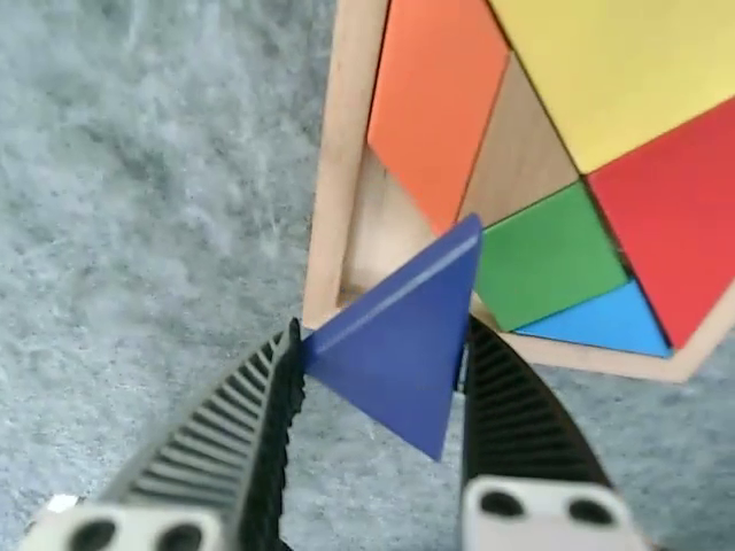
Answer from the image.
How far off is pixel 178,63 from whoever took this picture in inches? Reply in plain English. Its depth is about 4.5 inches.
Q: distance between pixel 98,187 and pixel 248,43 in inches? Reply in plain English. About 2.6 inches apart.
Which sits closer to the camera, pixel 248,43 or pixel 98,187, in this frame? Reply in plain English. Going with pixel 248,43.
Of pixel 339,117 and pixel 168,233, which one is farther from the camera? Reply in plain English. Pixel 168,233, I'd say.
Checking: how far is pixel 299,263 from my camera right now in inches? Reply in plain English. About 5.8 inches.
